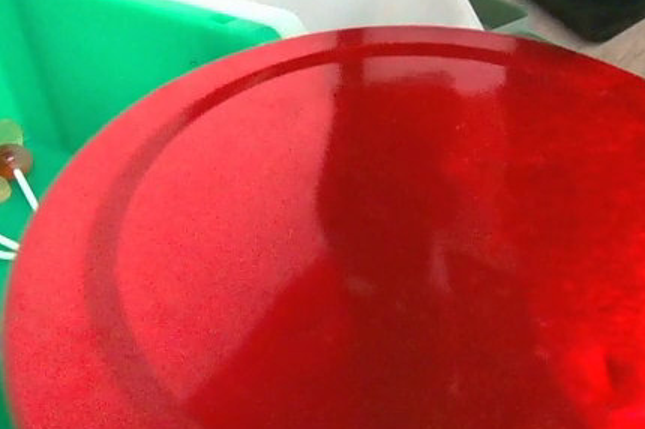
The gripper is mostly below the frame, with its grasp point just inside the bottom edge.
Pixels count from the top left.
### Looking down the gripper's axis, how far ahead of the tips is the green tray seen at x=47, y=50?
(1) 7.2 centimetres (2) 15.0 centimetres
2

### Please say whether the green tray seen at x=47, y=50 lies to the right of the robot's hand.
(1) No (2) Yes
1

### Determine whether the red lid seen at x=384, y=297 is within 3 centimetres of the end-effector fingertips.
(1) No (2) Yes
1

